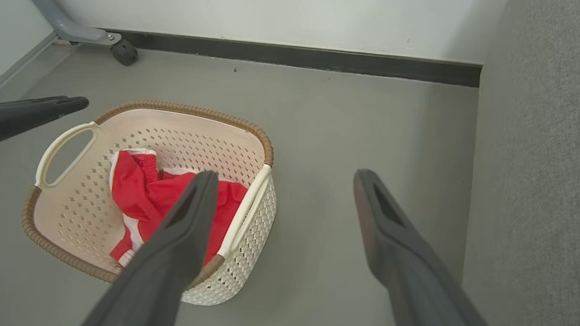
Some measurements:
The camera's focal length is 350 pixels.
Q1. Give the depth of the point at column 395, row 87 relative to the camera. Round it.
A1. 25 in

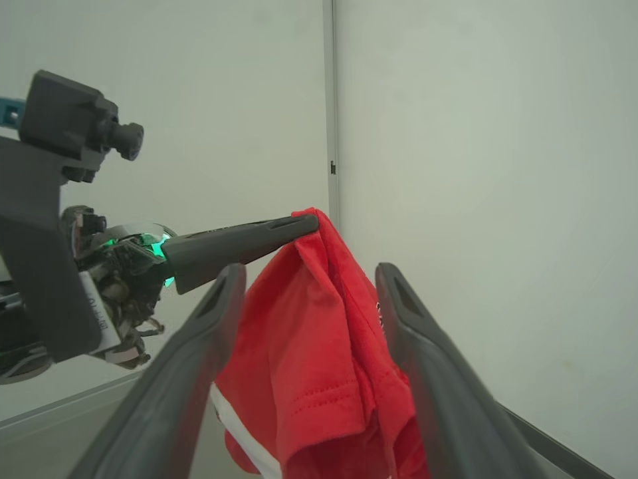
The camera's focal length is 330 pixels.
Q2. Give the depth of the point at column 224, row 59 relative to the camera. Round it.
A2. 29 in

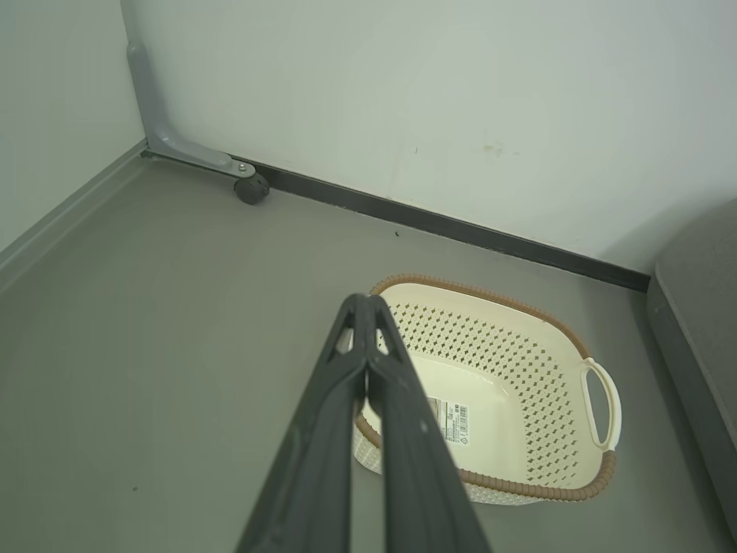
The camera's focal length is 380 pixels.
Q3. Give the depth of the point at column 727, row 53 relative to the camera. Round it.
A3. 20 in

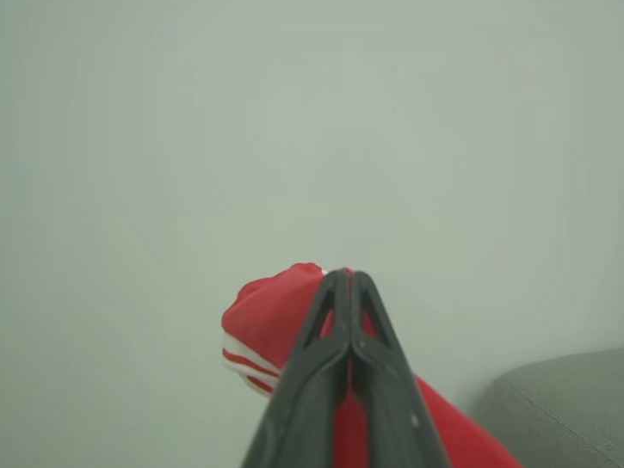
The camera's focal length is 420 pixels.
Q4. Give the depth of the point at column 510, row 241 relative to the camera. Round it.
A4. 27 in

